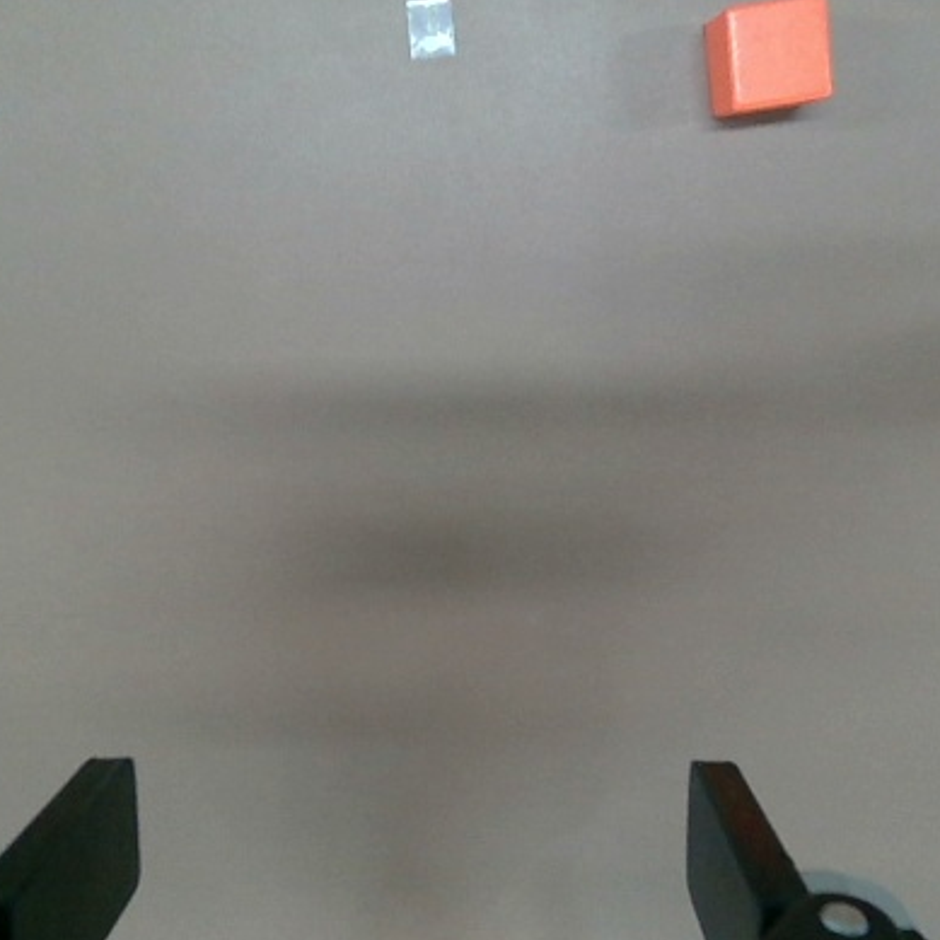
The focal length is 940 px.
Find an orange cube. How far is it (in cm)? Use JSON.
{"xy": [769, 49], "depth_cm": 46.2}
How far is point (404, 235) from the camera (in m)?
0.535
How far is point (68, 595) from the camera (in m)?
0.594
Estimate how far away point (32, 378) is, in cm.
56.0
